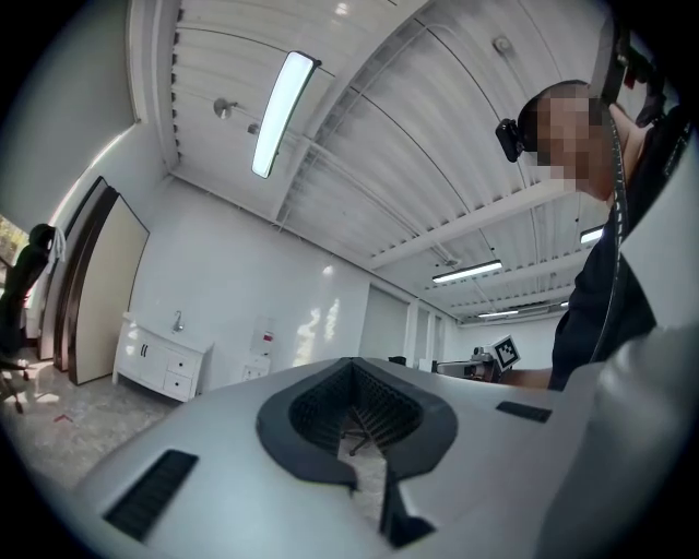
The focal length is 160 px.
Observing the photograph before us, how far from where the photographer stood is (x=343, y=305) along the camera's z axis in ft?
9.816

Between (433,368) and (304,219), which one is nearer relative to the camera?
(304,219)

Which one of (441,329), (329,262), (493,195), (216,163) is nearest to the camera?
(493,195)

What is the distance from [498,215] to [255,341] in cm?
318.7

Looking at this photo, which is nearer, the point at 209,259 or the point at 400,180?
the point at 400,180

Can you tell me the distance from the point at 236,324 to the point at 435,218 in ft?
10.020

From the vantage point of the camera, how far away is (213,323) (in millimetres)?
1769

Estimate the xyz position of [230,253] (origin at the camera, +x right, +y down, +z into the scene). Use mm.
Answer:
(-1739, -361, 2084)

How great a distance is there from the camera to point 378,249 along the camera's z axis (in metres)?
2.979

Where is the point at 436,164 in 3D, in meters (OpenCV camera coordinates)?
(0.858, -1.143, 1.340)

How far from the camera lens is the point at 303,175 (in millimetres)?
1776

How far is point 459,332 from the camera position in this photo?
543.3cm

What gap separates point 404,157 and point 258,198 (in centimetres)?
216.9

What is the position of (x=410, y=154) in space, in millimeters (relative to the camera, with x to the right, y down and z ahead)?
(579, -1205, 1322)

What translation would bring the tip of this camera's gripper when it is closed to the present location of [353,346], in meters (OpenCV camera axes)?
(0.048, 1.206, 2.794)

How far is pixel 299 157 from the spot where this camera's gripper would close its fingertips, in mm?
1844

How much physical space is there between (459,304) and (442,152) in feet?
15.822

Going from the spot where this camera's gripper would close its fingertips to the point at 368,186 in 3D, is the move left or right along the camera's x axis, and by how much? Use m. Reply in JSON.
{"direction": "right", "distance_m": 0.206}

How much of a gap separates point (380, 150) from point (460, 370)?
1.802 m

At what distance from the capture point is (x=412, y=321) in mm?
4141

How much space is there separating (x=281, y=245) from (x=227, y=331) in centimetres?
153.3

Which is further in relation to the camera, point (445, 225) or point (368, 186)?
point (445, 225)

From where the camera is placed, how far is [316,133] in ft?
3.760

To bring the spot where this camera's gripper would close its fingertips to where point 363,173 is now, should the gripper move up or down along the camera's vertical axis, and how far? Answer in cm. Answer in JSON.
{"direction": "up", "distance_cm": 122.5}

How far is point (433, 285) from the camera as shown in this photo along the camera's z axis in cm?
388.1

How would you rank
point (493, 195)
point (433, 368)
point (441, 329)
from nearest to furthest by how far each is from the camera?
point (493, 195)
point (433, 368)
point (441, 329)

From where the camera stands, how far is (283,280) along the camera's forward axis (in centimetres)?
246.8
